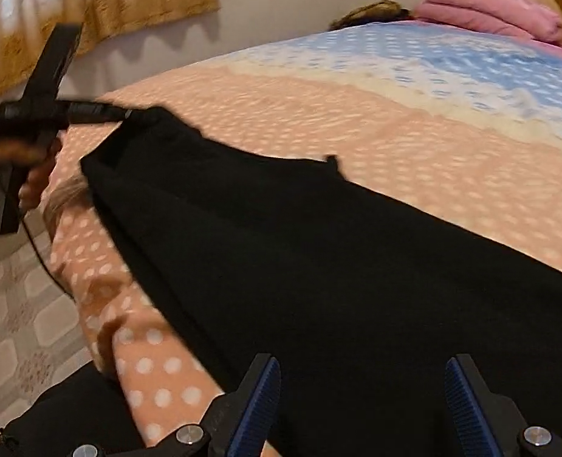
(1) Depth check: which is nearer the camera, the point at x=104, y=253 or the point at x=257, y=394?
Solution: The point at x=257, y=394.
(2) Depth check: which is nearer the camera, the point at x=304, y=78 or the point at x=499, y=182?
Solution: The point at x=499, y=182.
(3) Depth check: which is nearer the camera, the point at x=380, y=349 or the point at x=509, y=422?
Solution: The point at x=509, y=422.
